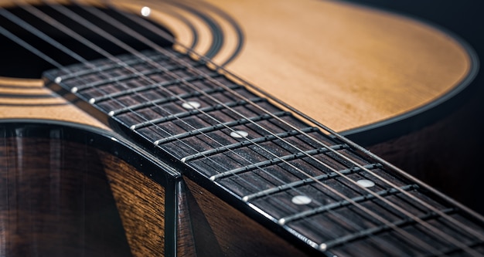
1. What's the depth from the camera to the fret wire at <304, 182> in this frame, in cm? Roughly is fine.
35cm from the camera.
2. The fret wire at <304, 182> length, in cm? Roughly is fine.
Looks like 5cm.
